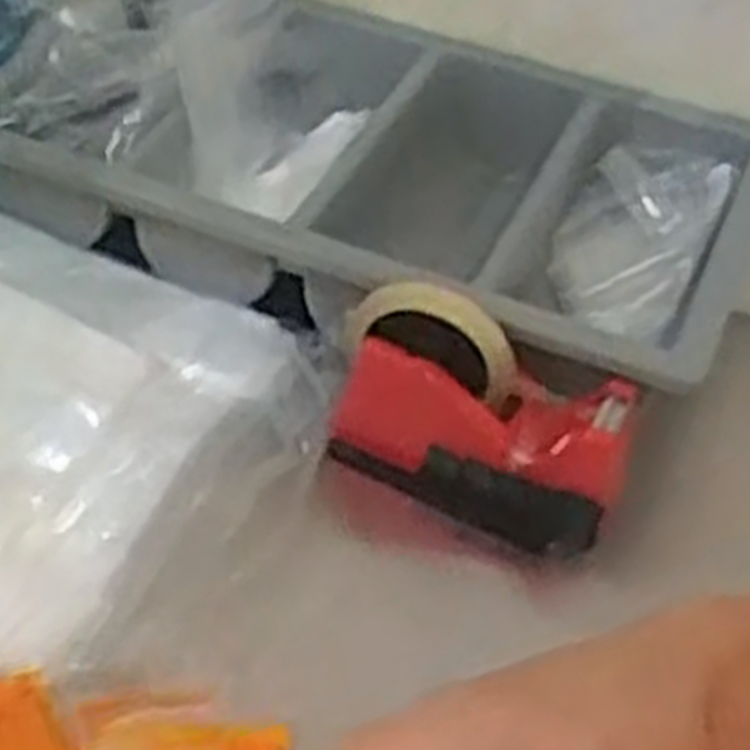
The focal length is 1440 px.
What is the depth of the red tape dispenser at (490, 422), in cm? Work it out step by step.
Edge pixels: (345, 345), (622, 488)
True span ~ 17.3 cm
Apparent span = sqrt((622 - 345)**2 + (488 - 345)**2) = 312 px
Depth = focal length * true span / apparent span = 1440 * 17.3 / 312 = 79.8 cm
